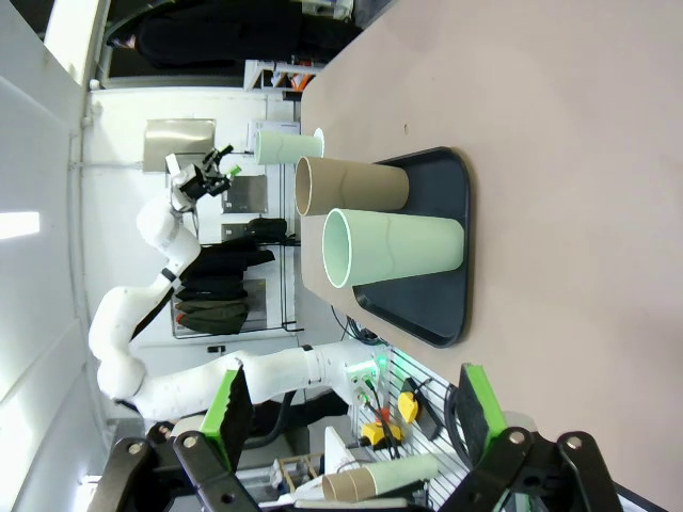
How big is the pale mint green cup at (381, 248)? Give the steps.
Real size ~ 16.7 cm
Edges: (322, 248), (462, 248)
Size in pixels = 462 - 322 = 140 px
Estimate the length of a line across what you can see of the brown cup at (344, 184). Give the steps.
Real size ~ 16.7 cm
Edges: (296, 186), (408, 182)
Size in pixels = sqrt((408 - 296)**2 + (186 - 182)**2) = 112 px
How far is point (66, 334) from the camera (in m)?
2.904
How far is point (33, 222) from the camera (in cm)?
233.1
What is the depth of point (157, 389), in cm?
84.2
